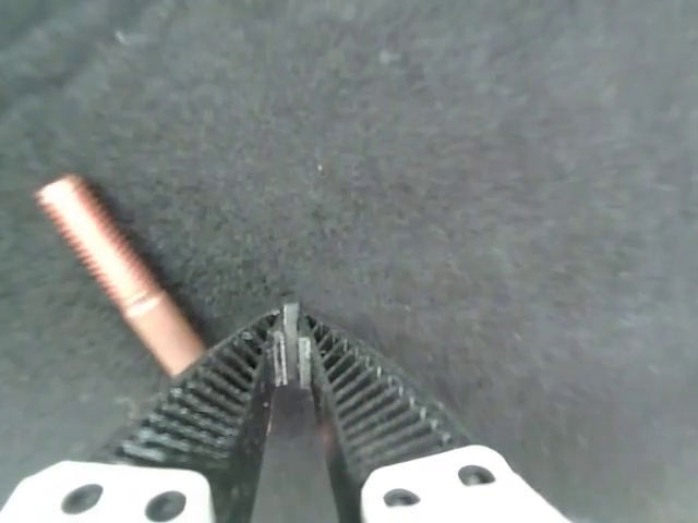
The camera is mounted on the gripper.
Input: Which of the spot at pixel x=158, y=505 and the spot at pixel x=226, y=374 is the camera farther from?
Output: The spot at pixel x=226, y=374.
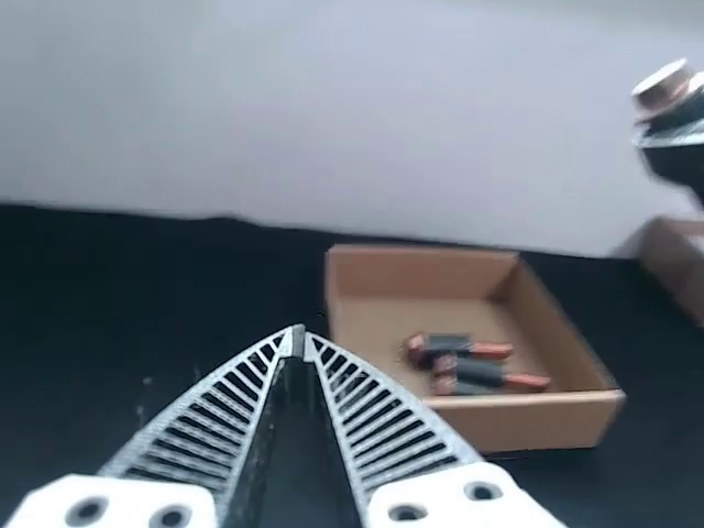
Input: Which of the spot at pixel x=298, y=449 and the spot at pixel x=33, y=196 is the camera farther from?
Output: The spot at pixel x=33, y=196.
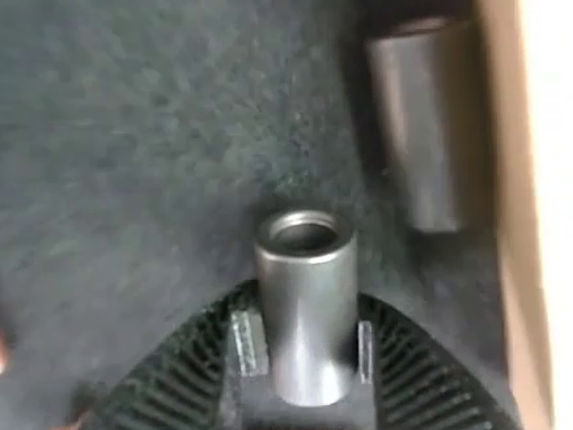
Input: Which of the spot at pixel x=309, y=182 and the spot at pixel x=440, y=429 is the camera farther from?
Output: The spot at pixel x=309, y=182.
